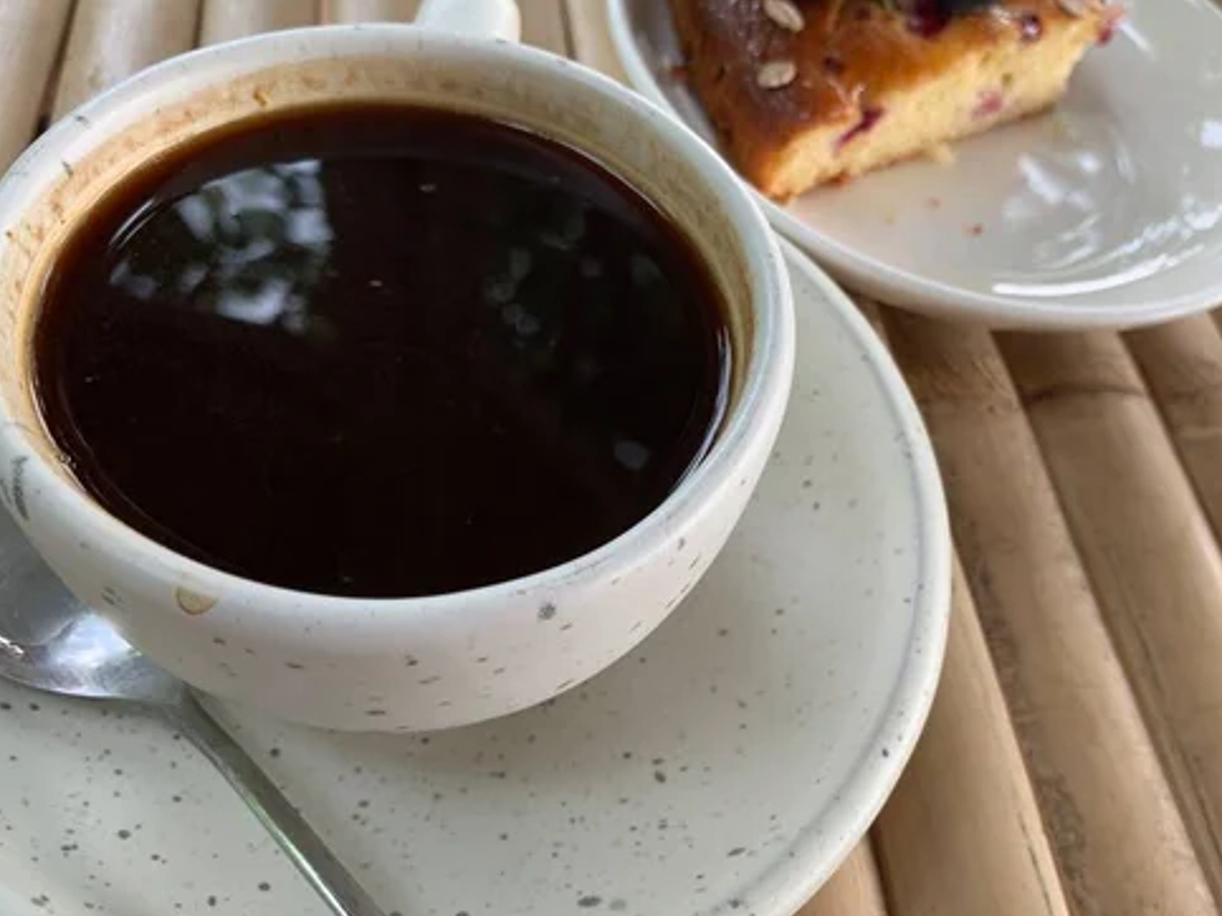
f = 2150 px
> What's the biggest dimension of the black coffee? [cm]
9.1
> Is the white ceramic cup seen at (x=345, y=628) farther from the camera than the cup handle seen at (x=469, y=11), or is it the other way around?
cup handle
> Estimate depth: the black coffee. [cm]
28.4
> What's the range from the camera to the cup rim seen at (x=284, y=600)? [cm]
24.1
